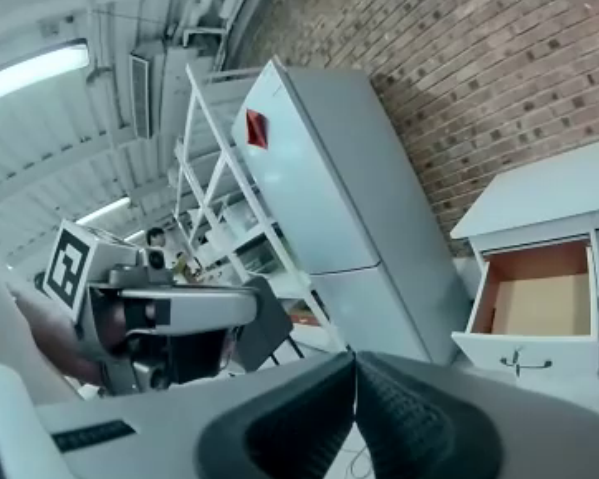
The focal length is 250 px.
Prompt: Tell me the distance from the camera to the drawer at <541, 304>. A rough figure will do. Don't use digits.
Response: four hundred fifty-seven millimetres

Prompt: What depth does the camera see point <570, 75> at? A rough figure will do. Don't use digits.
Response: four hundred fifty-five millimetres

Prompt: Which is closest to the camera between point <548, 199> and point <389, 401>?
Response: point <389, 401>

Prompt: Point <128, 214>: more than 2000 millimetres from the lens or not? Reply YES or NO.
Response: YES

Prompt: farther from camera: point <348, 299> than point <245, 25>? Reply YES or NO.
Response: NO

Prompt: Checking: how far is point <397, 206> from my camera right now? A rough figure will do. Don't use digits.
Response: one thousand twenty-two millimetres

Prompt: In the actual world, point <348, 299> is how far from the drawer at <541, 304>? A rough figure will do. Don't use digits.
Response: seven hundred ninety-four millimetres

